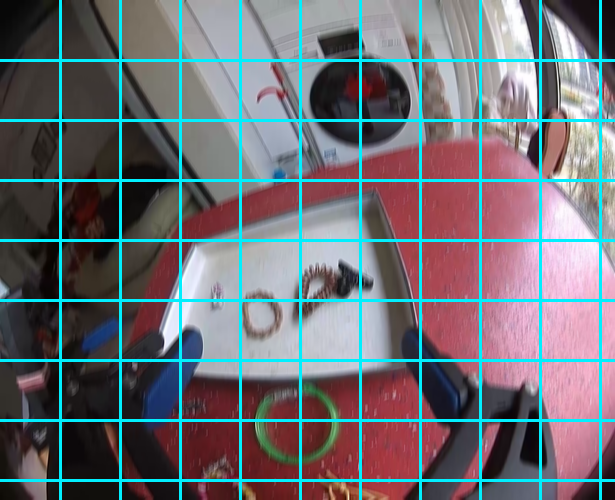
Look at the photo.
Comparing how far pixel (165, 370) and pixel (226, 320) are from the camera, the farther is pixel (226, 320).
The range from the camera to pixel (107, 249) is 95.1 centimeters.
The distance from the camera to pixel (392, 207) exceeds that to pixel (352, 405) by 12.8 centimeters.
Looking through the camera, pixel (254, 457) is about 15.9 centimeters away.
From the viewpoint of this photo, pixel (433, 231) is 24.5 centimeters away.
